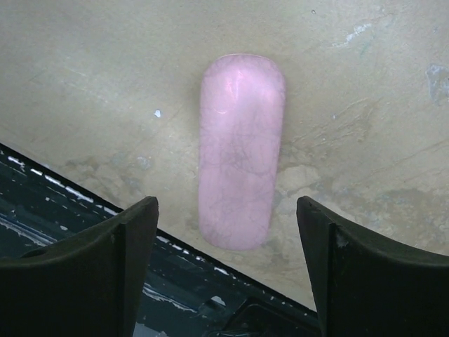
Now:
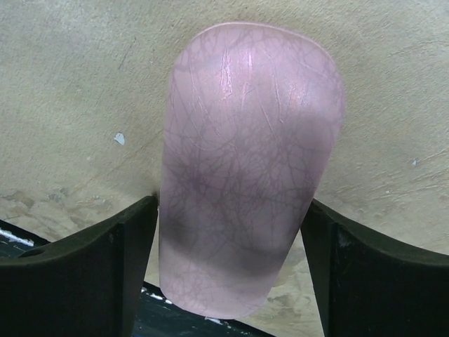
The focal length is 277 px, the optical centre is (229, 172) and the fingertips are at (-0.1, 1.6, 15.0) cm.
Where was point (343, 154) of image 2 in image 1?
[290, 113]
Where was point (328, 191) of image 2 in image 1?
[286, 141]
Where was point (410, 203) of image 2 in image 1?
[341, 146]
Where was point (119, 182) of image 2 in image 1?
[155, 145]
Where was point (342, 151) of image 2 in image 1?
[289, 112]
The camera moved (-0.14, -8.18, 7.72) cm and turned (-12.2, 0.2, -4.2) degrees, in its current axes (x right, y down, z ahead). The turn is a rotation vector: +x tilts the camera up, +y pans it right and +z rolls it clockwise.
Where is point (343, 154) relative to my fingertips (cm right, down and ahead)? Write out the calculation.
In image 1: (290, 113)
Lens distortion: small
Corrected for the turn = (290, 113) rotated by (12.2, -0.2, 4.2) degrees = (300, 53)
Disparity in y = 53 - 154 = -101 px
Pixels from centre = 53 - 172 = -119 px
Depth = (focal length * move down - pixels from centre * move ahead) / disparity = (277 * (-8.18) - (-119) * 7.72) / (-101) = (-2265.86 - (-918.68)) / (-101) = -1347.18 / (-101) = 13.3 cm
Right of the camera = (x - centre x) * depth / focal length = (343 - 229) * 13.3 / 277 = 5.5 cm
Down from the camera = (y - centre y) * depth / focal length = (154 - 172) * 13.3 / 277 = -0.9 cm
Offset = (right, down, depth) - fingertips = (5.5, -0.9, 13.3) - (-0.1, 1.6, 15.0) = (5.6, -2.5, -1.7) cm
If I closed now, would that point be between the fingertips? no
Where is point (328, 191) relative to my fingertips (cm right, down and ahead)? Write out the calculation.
In image 1: (286, 141)
Lens distortion: small
Corrected for the turn = (286, 141) rotated by (12.2, -0.2, 4.2) degrees = (292, 84)
Disparity in y = 84 - 191 = -107 px
Pixels from centre = 84 - 172 = -88 px
Depth = (focal length * move down - pixels from centre * move ahead) / disparity = (277 * (-8.18) - (-88) * 7.72) / (-107) = (-2265.86 - (-679.36)) / (-107) = -1586.5 / (-107) = 14.8 cm
Right of the camera = (x - centre x) * depth / focal length = (328 - 229) * 14.8 / 277 = 5.3 cm
Down from the camera = (y - centre y) * depth / focal length = (191 - 172) * 14.8 / 277 = 1.0 cm
Offset = (right, down, depth) - fingertips = (5.3, 1.0, 14.8) - (-0.1, 1.6, 15.0) = (5.4, -0.6, -0.2) cm
If I closed now, would that point be between the fingertips? no
